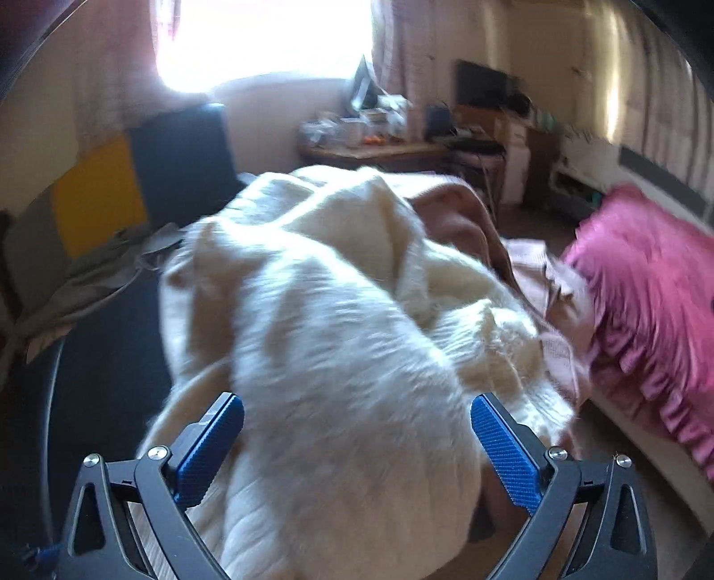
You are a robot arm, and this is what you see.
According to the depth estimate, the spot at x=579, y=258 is 50.8 cm from the camera.
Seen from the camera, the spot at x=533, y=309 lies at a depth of 30.7 cm.
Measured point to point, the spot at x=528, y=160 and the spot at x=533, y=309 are 220.1 cm apart.
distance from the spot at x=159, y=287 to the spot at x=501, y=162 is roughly 189.1 cm
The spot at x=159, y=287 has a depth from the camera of 43.8 cm.
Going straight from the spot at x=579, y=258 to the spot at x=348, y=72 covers 147.3 cm.
